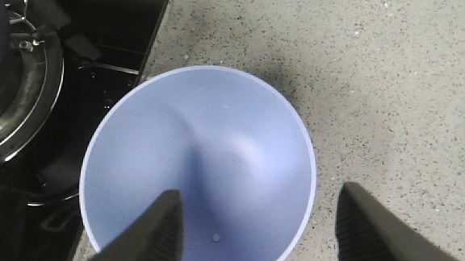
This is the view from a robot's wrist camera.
Along the viewing direction, how far away is the light blue bowl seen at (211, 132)? [centimeters] Format: JSON
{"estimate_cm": 31.7}
Determine the left-right offset of the light blue bowl from the fingertips. [centimeters] Format: JSON Positive means right.
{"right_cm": -3.8}
